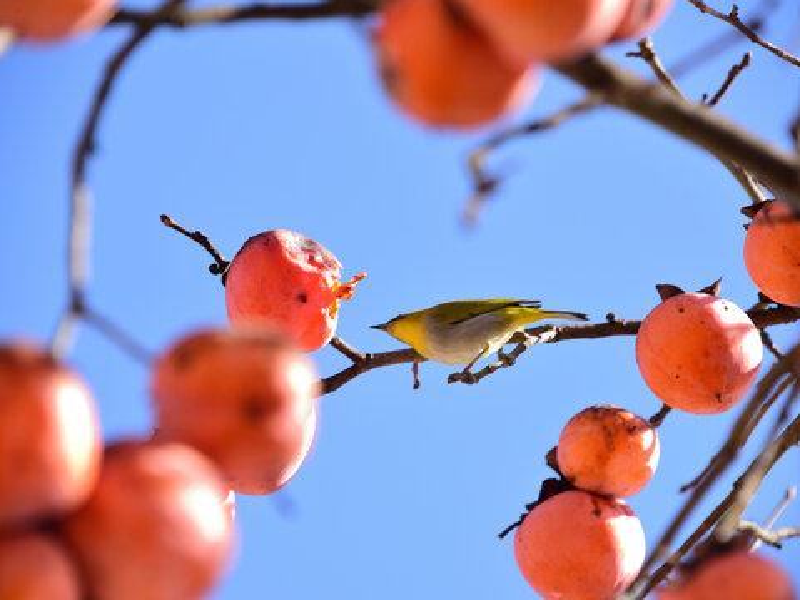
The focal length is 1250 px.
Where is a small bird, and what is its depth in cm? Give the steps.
Location: (468, 328)
Endpoints: (373, 326), (587, 316)
Apparent size = sqrt((587 - 373)**2 + (326 - 316)**2) = 214 px
Physical size ~ 10.5 cm
Distance = focal length * physical size / apparent size = 1250 * 10.5 / 214 = 61.3 cm
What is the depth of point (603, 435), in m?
0.418
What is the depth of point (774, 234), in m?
0.422
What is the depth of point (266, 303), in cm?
44.1
